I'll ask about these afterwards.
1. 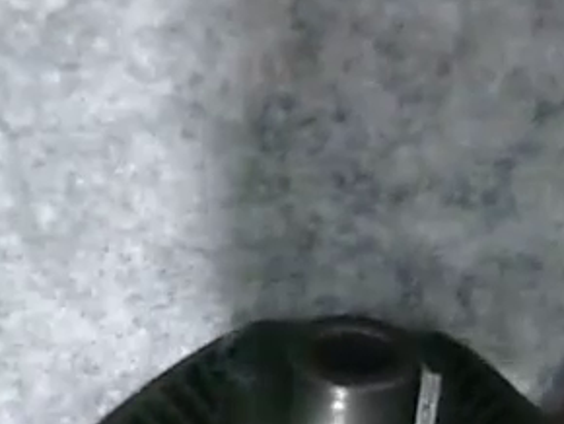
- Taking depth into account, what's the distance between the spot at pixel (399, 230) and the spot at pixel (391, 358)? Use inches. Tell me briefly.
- Looks like 0.7 inches.
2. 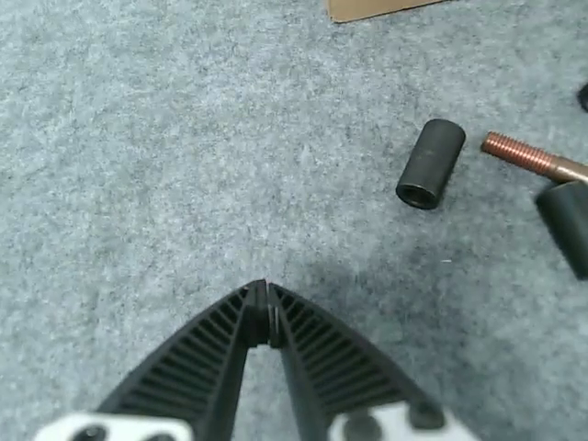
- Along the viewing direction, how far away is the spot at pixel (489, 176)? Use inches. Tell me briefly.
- About 6.9 inches.
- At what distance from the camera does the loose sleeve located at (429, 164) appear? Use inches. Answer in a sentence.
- The depth is 6.4 inches.
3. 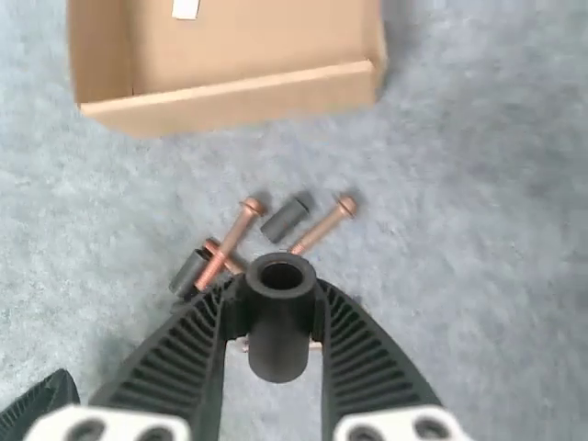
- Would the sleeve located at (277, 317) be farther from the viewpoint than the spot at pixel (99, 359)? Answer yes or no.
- No.
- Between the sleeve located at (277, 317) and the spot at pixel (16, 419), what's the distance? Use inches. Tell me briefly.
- Estimated: 9.9 inches.
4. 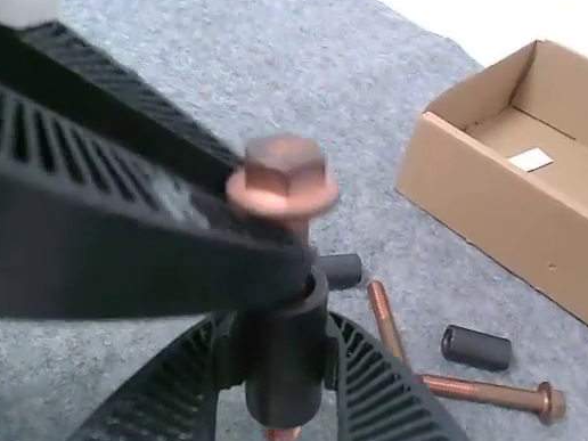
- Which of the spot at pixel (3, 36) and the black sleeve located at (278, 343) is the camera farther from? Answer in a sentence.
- The more distant is the black sleeve located at (278, 343).
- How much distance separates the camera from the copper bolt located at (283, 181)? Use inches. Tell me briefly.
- Close to 3.7 inches.
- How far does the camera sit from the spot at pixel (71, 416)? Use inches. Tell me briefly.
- About 9.4 inches from the camera.
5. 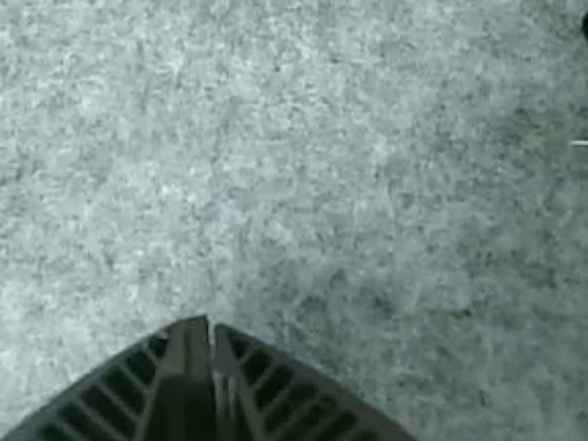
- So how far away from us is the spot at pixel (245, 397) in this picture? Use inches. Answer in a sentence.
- It's roughly 4.4 inches from the lens.
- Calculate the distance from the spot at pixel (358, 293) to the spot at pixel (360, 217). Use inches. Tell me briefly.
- ~0.5 inches
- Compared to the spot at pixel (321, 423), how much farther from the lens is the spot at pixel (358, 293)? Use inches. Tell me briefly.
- 2.1 inches farther.
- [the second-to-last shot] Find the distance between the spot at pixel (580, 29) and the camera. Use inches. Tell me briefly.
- 17.3 inches.
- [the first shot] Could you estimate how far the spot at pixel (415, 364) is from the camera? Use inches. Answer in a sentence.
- It's roughly 4.3 inches from the lens.
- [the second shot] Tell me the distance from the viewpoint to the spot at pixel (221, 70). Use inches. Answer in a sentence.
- The depth is 8.5 inches.
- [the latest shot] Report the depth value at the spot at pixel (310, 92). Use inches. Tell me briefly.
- About 6.6 inches from the camera.
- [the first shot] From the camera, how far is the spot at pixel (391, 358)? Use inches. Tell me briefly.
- Approximately 4.4 inches.
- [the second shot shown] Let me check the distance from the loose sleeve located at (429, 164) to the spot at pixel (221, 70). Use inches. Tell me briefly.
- Approximately 4.7 inches.
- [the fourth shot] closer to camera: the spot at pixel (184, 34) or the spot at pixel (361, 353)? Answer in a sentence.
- The spot at pixel (361, 353) is closer.
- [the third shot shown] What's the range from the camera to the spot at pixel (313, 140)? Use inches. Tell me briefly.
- Somewhere near 11.9 inches.
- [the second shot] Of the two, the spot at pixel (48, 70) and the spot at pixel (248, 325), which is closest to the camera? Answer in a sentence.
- Pretty sure it's the spot at pixel (248, 325).
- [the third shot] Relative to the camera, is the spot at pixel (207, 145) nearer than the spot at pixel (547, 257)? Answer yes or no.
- No.
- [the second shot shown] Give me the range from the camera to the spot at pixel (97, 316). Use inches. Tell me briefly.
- About 6.8 inches from the camera.
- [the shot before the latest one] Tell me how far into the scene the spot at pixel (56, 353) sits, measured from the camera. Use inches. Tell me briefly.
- 10.1 inches.
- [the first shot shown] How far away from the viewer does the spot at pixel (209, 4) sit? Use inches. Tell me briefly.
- Roughly 4.1 inches from the viewpoint.
